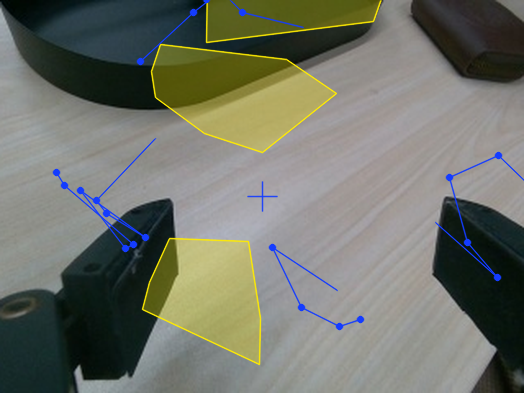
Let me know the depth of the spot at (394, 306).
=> ~6.4 in.
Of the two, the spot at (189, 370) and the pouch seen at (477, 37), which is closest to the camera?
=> The spot at (189, 370).
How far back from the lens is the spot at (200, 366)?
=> ~5.3 in.
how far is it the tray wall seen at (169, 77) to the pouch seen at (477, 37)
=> ~9.7 in.
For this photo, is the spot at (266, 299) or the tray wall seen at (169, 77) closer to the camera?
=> The spot at (266, 299).
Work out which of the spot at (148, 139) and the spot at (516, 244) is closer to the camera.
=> The spot at (516, 244).
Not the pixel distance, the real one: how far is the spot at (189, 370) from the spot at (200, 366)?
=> ~0.2 in.
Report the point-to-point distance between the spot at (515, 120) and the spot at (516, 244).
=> ~10.1 in.
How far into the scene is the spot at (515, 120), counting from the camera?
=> ~10.6 in.
